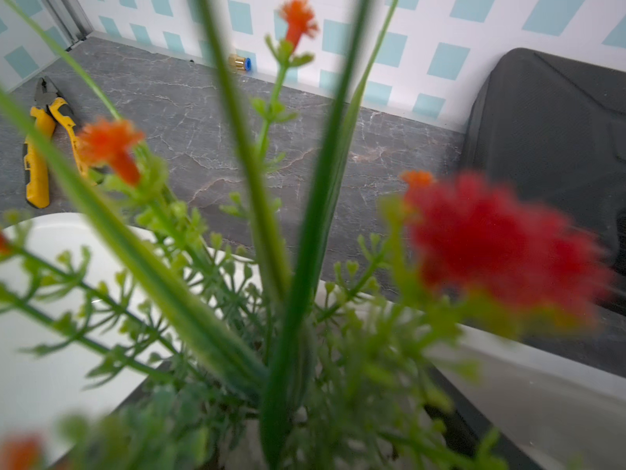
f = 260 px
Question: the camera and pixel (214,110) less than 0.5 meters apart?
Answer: yes

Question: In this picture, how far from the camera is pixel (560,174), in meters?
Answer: 0.169 meters

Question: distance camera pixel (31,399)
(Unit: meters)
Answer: 0.152 meters

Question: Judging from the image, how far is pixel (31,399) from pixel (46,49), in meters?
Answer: 0.482 meters

